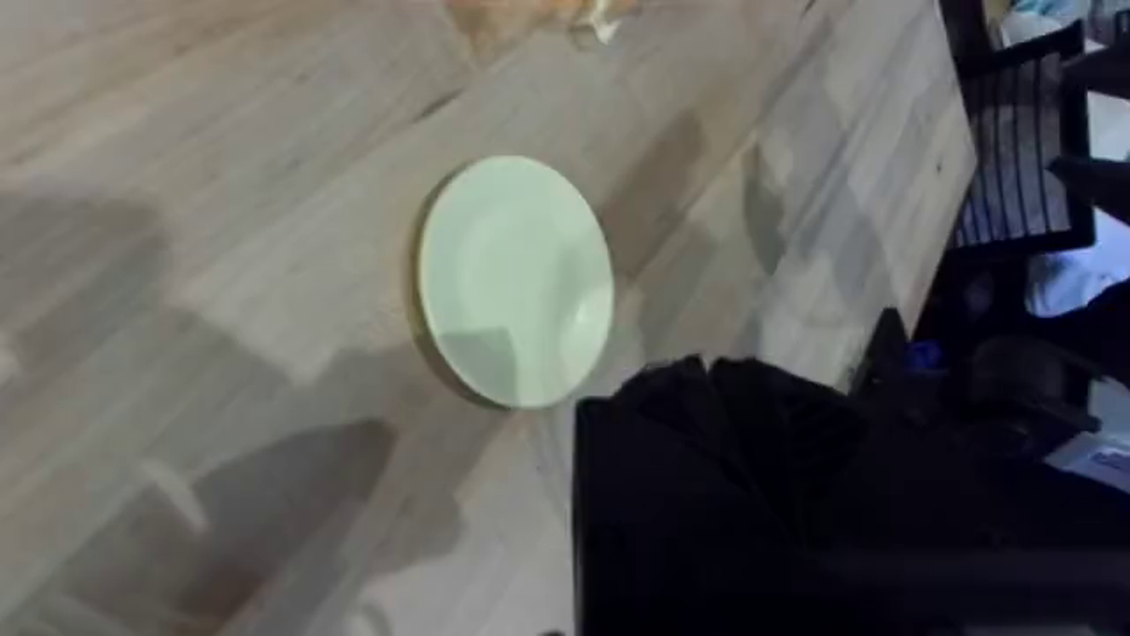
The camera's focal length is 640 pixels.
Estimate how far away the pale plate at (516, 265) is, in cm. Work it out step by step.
Real span ≈ 11.6 cm
Edge pixels: (516, 156), (516, 405)
Span in pixels = 405 − 156 = 249 px
Depth = focal length × real span / span in pixels = 640 × 11.6 / 249 = 29.8 cm
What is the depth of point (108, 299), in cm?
19.4
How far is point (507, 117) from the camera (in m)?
0.30
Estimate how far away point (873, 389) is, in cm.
56.3
